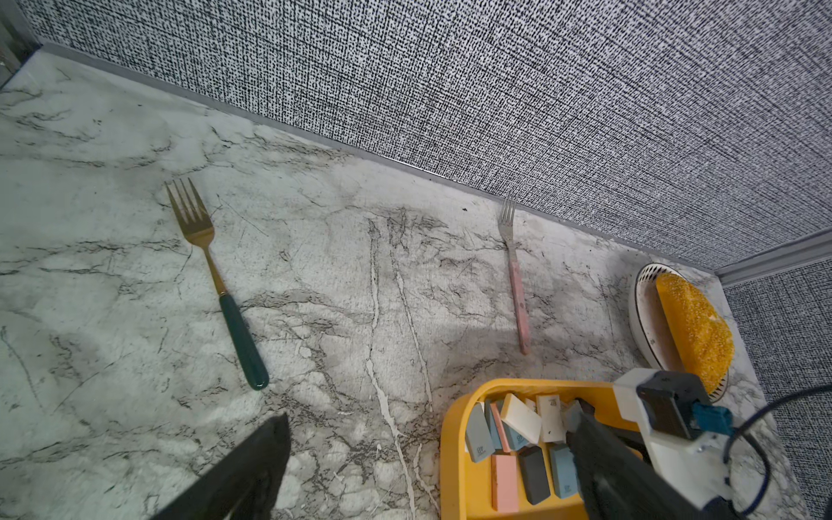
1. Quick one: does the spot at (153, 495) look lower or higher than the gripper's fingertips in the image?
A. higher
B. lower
B
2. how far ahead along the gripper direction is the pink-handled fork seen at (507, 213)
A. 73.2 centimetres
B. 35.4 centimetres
B
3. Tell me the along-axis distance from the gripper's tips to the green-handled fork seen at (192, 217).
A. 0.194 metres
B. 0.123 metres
A
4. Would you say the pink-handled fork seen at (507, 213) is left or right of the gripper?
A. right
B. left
A
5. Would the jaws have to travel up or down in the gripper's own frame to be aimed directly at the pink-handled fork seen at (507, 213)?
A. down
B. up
A
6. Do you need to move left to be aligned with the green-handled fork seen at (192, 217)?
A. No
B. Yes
B
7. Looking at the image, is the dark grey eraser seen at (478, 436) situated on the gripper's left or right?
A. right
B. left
A
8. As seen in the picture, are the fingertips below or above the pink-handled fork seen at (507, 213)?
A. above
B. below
B
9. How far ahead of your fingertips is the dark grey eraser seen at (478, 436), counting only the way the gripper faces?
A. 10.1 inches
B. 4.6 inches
B
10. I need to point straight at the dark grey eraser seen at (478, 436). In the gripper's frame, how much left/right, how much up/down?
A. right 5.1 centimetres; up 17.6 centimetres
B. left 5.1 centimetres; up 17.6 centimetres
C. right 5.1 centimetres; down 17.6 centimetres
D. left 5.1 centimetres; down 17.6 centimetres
C
